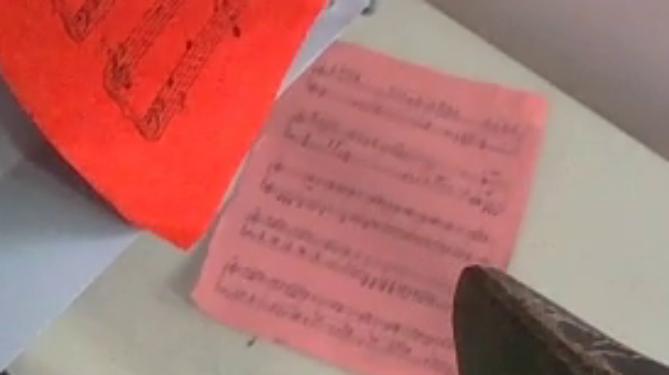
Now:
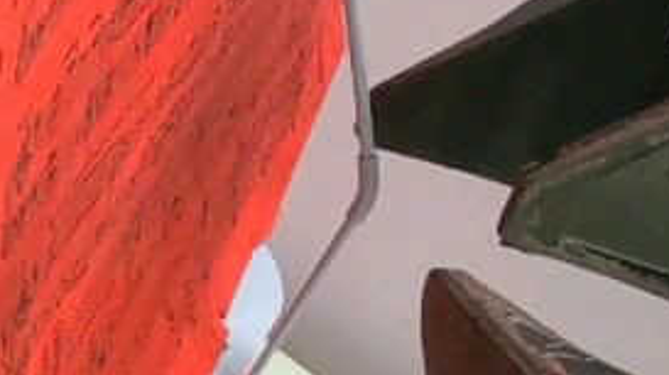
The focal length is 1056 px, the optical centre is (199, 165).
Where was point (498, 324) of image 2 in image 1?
on the gripper
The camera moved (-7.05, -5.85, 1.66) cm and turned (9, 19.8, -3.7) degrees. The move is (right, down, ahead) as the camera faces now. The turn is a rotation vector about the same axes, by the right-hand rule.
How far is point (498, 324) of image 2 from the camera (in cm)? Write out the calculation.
Match in image 1: it moves with the camera, so can't triangulate
Depth ≈ 11.5 cm
